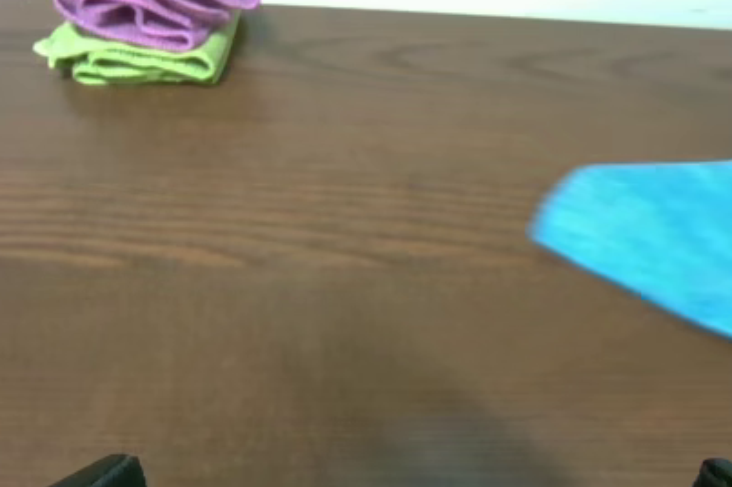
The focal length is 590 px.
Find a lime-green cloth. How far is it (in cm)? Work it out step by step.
Position in the image: (104, 60)
Endpoints: (46, 57), (230, 47)
Size in pixels = sqrt((230 - 46)^2 + (57 - 47)^2) = 184 px
Actual size ≈ 12.5 cm
Depth = focal length * actual size / size in pixels = 590 * 12.5 / 184 = 40.1 cm
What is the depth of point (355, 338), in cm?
28.7
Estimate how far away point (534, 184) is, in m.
0.388
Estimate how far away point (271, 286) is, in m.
0.306
